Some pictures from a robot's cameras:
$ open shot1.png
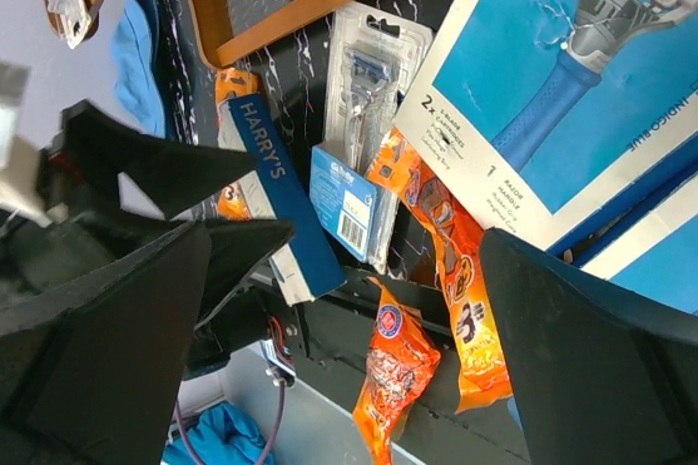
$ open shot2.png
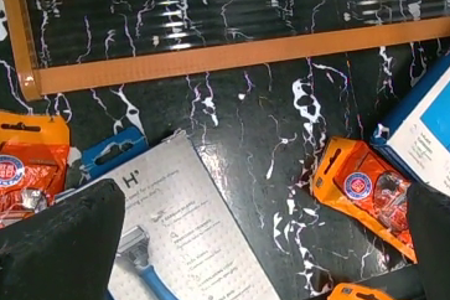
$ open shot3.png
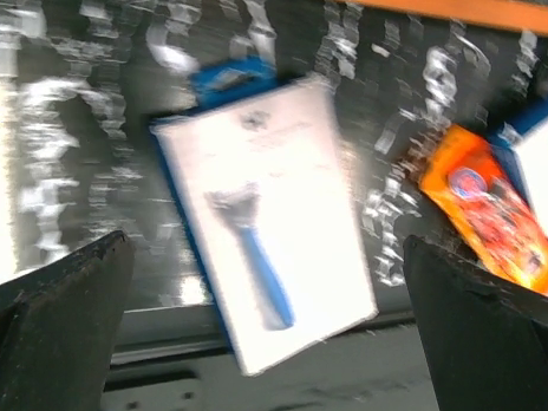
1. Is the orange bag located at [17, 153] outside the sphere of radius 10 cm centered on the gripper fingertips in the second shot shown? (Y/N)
Y.
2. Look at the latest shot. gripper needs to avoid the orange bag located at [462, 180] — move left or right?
Left.
